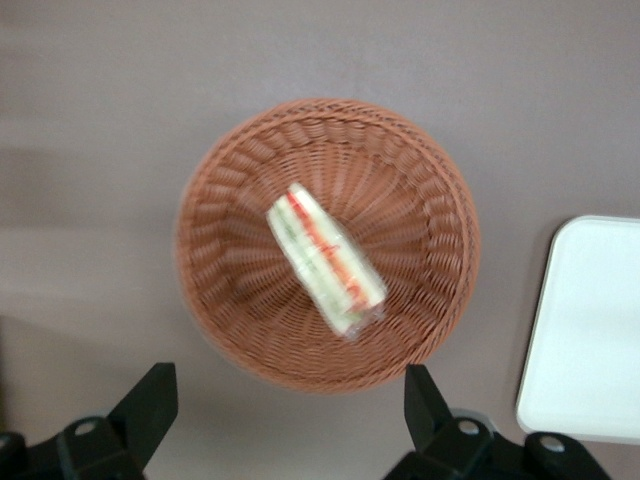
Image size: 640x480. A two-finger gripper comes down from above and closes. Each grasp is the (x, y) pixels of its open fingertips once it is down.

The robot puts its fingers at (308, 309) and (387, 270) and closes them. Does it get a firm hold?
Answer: Yes

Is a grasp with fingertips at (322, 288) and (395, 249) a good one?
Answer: No

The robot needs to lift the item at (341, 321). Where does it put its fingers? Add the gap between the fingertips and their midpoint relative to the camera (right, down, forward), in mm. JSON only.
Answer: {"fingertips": [[309, 320], [374, 244]], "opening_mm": 88, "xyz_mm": [16, 33, 332]}

